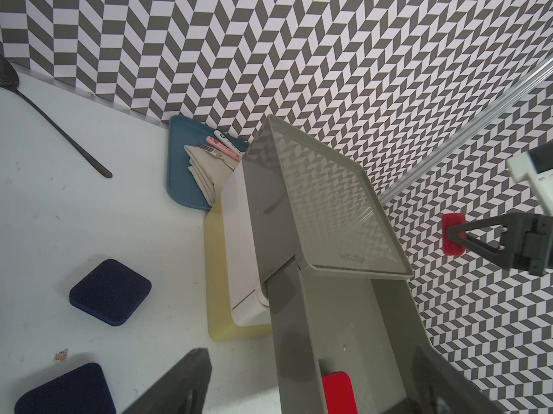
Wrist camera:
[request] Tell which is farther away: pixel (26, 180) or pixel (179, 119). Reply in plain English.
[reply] Looks like pixel (179, 119).
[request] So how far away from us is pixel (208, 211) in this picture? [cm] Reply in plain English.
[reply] Pixel (208, 211) sits about 42.9cm away.
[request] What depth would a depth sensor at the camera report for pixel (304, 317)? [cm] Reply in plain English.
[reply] The camera is 18.8cm from pixel (304, 317).
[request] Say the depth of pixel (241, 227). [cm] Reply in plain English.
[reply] That's 29.9cm.
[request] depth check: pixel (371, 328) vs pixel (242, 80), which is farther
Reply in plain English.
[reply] That's pixel (242, 80).
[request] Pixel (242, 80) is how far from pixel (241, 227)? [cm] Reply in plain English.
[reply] Roughly 31.2cm in a straight line.
